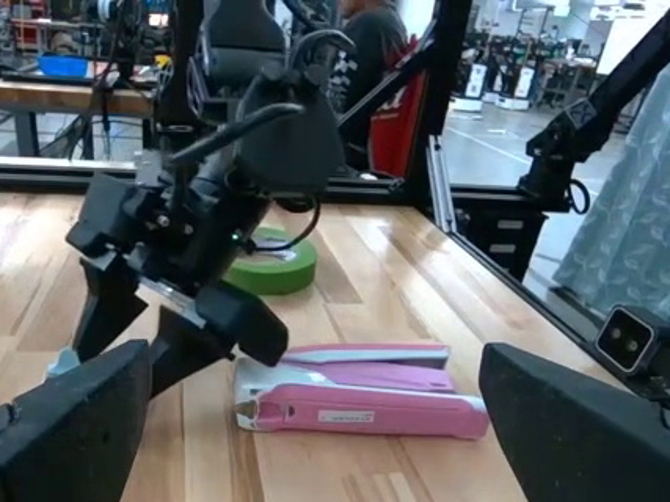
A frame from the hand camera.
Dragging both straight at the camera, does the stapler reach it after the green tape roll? No
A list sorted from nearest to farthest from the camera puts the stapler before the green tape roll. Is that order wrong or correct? Correct
